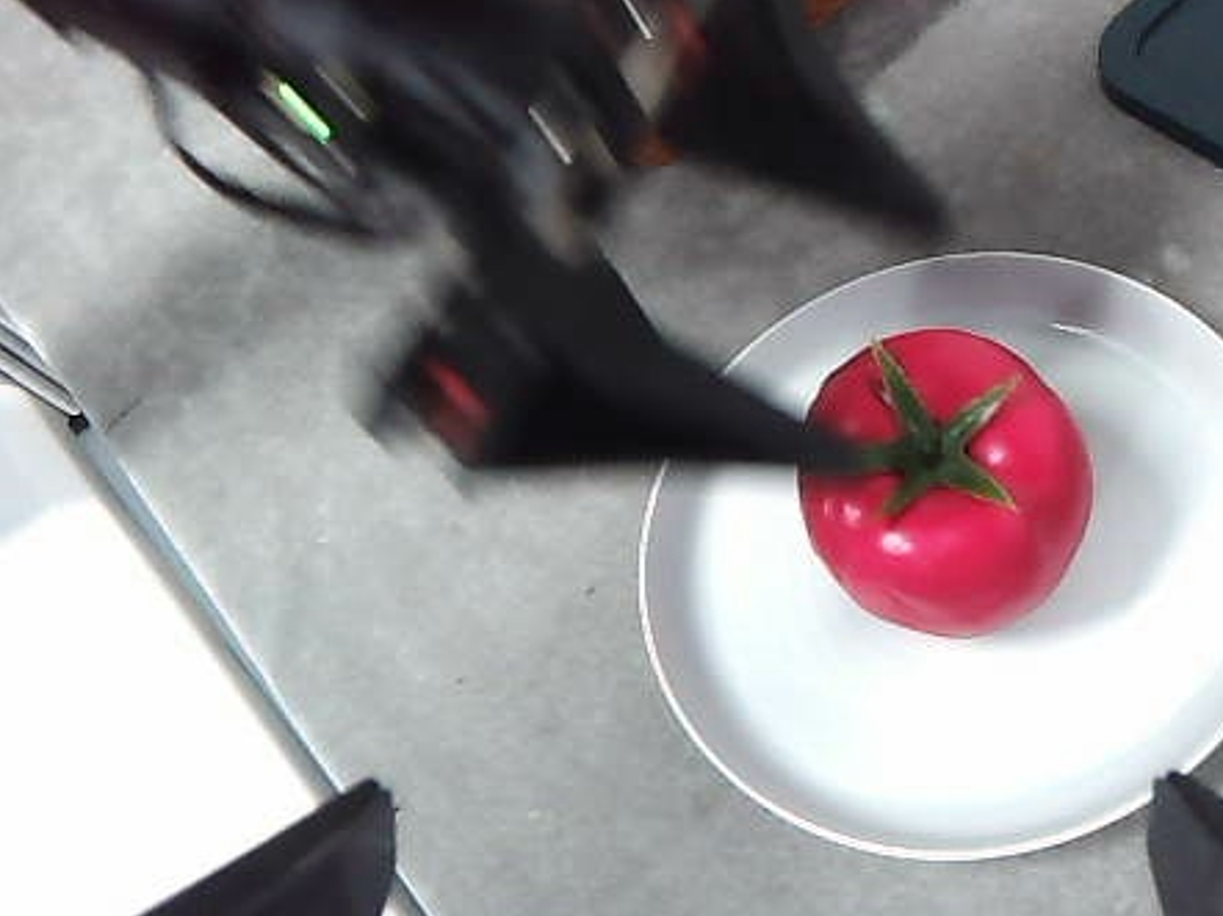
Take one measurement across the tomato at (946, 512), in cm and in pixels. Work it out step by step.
Actual size: about 7.7 cm
Edges: (946, 330), (946, 635)
Apparent size = 635 - 330 = 305 px
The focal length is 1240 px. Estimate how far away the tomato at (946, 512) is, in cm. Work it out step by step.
Distance from the camera = focal length * actual size / apparent size = 1240 * 7.7 / 305 = 31.3 cm
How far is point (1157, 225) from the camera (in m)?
0.393
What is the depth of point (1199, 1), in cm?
42.0
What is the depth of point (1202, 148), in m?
0.396
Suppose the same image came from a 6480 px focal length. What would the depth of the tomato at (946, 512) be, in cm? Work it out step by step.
Distance from the camera = focal length * actual size / apparent size = 6480 * 7.7 / 305 = 163.6 cm
